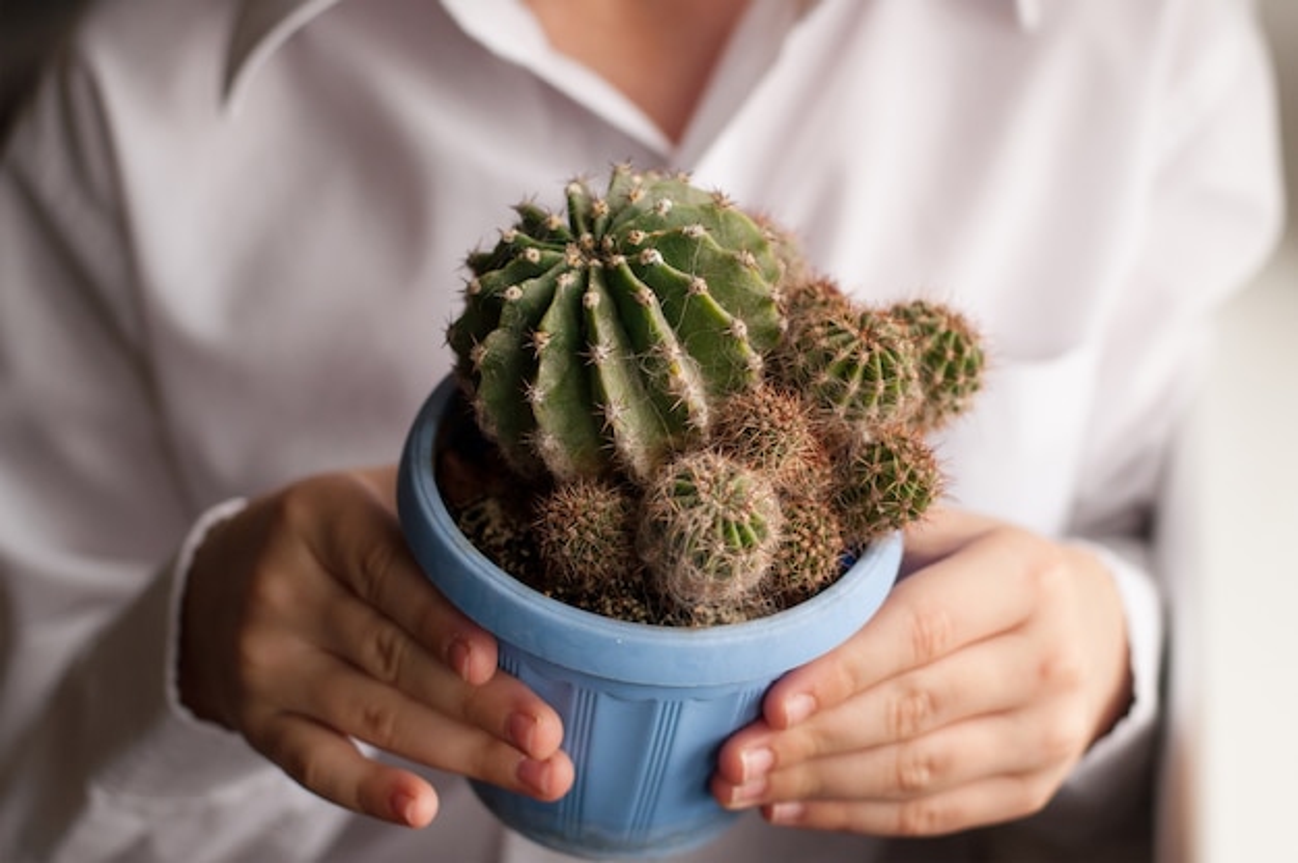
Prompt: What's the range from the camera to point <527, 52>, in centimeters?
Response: 65.4 cm

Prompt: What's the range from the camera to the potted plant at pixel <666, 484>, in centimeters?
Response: 45.6 cm

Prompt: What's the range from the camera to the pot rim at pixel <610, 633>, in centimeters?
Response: 45.6 cm

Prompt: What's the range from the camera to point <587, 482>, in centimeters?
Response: 47.1 cm

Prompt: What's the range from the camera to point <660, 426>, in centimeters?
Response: 46.9 cm

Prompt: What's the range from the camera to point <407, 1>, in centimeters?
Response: 68.1 cm

